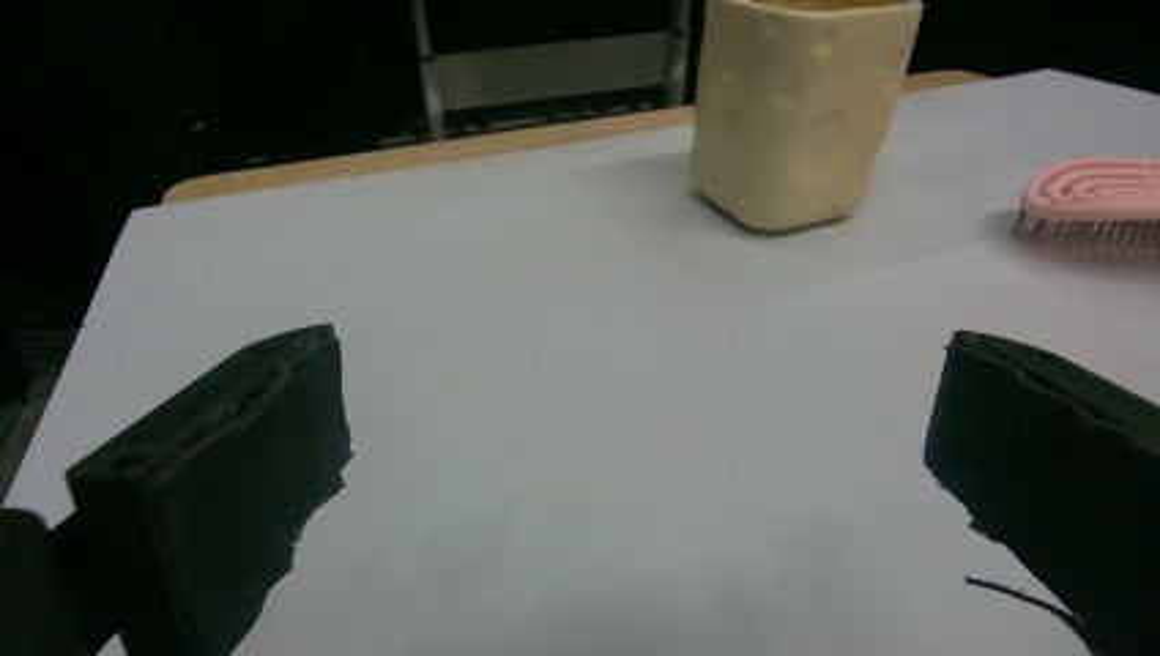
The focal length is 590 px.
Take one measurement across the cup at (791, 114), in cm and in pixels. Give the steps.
Physical span ≈ 9.7 cm
Opposite edges: (696, 114), (890, 114)
Span in the image = 890 − 696 = 194 px
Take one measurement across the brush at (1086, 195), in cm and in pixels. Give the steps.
Physical span ≈ 5.4 cm
Opposite edges: (1086, 159), (1086, 258)
Span in the image = 258 − 159 = 99 px
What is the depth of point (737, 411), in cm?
21.8
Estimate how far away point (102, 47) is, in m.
1.07
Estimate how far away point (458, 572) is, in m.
0.17
